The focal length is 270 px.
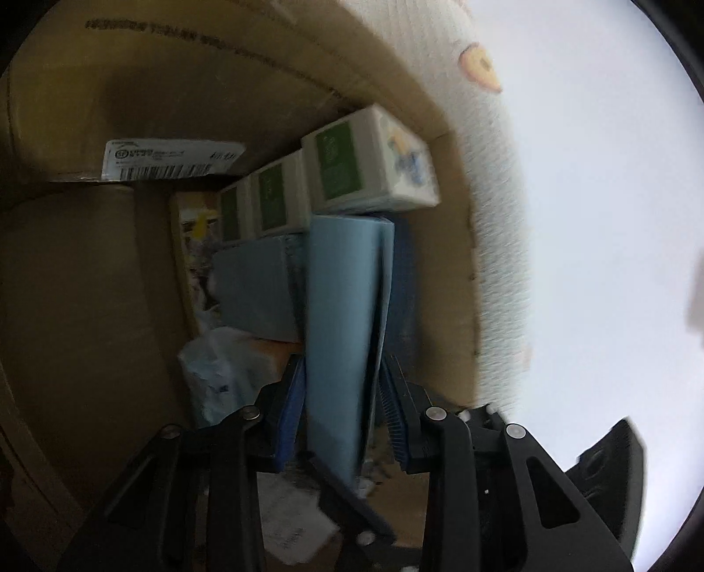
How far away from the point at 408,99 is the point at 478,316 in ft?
0.549

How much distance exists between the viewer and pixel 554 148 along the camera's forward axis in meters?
0.215

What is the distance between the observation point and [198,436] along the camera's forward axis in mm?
66

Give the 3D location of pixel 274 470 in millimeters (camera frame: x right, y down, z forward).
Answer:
(-21, 52, 65)

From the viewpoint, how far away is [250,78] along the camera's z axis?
0.078 meters

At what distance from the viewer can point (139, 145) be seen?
0.087 m

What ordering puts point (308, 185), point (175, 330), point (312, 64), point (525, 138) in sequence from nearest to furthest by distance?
point (312, 64) < point (308, 185) < point (175, 330) < point (525, 138)

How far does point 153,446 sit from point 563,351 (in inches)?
16.24

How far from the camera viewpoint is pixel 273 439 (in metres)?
0.070

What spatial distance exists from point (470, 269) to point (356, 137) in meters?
0.133

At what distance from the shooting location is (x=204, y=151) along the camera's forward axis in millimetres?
123

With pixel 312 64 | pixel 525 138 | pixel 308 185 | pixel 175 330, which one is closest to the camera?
pixel 312 64

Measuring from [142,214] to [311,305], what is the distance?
0.493 feet

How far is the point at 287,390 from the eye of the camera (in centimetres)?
9.3

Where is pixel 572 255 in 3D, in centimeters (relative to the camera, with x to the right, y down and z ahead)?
(27.3, -4.4, 24.0)

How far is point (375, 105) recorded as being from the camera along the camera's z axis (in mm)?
123

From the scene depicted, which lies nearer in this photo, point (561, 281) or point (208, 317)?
point (208, 317)

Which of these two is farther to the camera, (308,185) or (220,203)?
(220,203)

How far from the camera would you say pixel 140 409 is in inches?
5.53

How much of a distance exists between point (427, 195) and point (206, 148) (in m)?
0.138

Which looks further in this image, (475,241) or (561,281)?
(561,281)

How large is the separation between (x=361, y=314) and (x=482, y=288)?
135mm

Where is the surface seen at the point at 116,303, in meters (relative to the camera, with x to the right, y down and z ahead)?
(-0.158, 0.008, 0.134)
